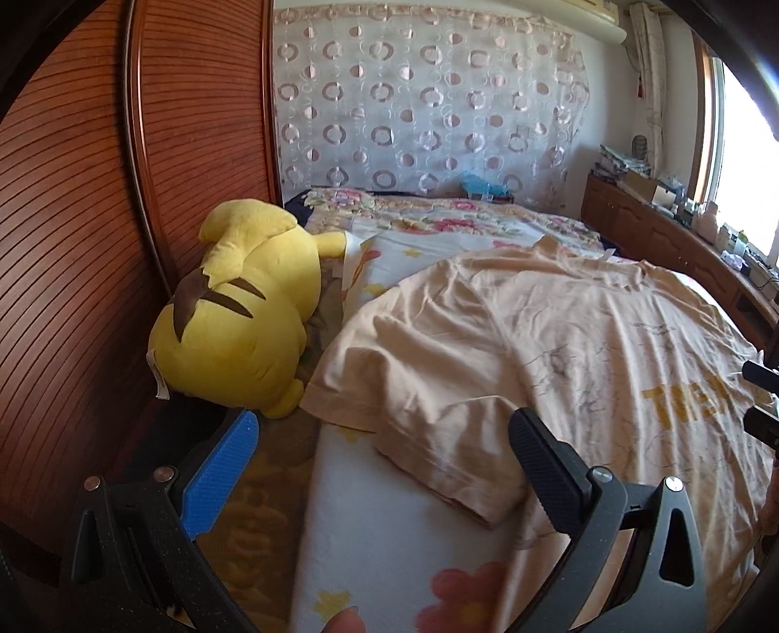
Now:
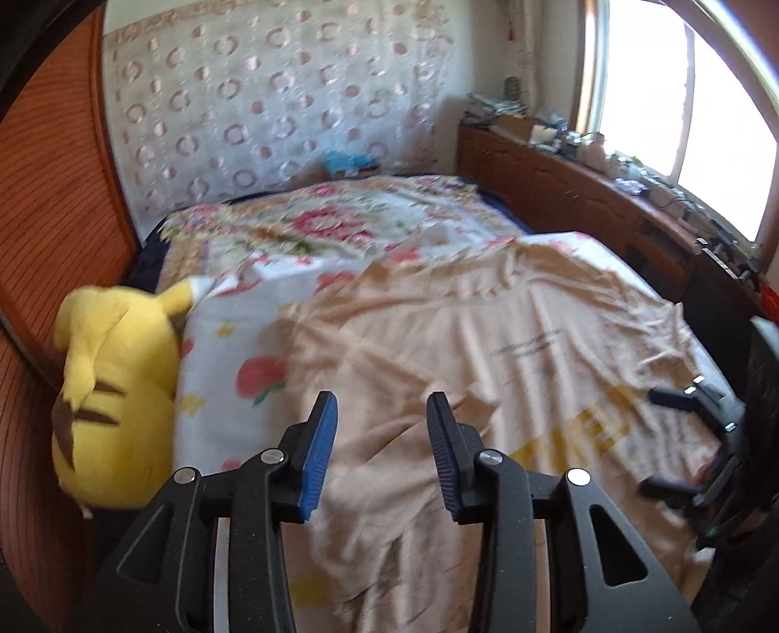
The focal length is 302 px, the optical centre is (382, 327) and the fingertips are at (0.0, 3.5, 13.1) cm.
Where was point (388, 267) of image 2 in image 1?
[556, 243]
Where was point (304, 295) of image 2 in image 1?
[482, 249]
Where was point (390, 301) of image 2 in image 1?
[555, 269]
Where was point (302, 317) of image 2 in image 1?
[483, 260]
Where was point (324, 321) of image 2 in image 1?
[502, 268]
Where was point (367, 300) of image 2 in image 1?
[541, 261]
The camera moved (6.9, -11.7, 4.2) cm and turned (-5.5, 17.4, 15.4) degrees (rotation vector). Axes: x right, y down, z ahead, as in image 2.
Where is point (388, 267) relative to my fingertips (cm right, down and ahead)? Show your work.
Same point in image 1: (556, 243)
Lens distortion: too large to triangulate
Estimated depth: about 31.6 cm
Right of the camera = (x - centre x) * depth / focal length = (388 - 382) * 31.6 / 302 = 0.6 cm
Down from the camera = (y - centre y) * depth / focal length = (267 - 327) * 31.6 / 302 = -6.3 cm
From the fingertips = (right, down, depth) - fingertips = (0.6, -6.3, 31.6) - (0.0, 3.5, 13.1) = (0.6, -9.8, 18.5) cm
Between the fingers? no
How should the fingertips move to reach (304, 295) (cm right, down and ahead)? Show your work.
Same point in image 1: (482, 249)
Lens distortion: too large to triangulate
Estimated depth: about 33.1 cm
Right of the camera: about -8.9 cm
Down from the camera: about -3.6 cm
From the fingertips = (right, down, depth) - fingertips = (-8.9, -3.6, 33.1) - (0.0, 3.5, 13.1) = (-8.9, -7.1, 20.0) cm
Between the fingers? no
